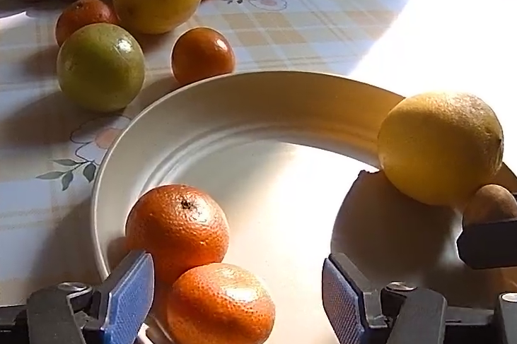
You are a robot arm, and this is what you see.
Were the green fruit near (101, 69) and the orange near (218, 308) placed side by side, the wider one would be the green fruit.
The orange near (218, 308), as compared with the green fruit near (101, 69), is found further to the right in the image.
Pushing the orange near (218, 308) to the green fruit near (101, 69) moves it, in depth from the camera, farther
Sliding the orange near (218, 308) over to the green fruit near (101, 69) would move it in the image in this vertical direction: up.
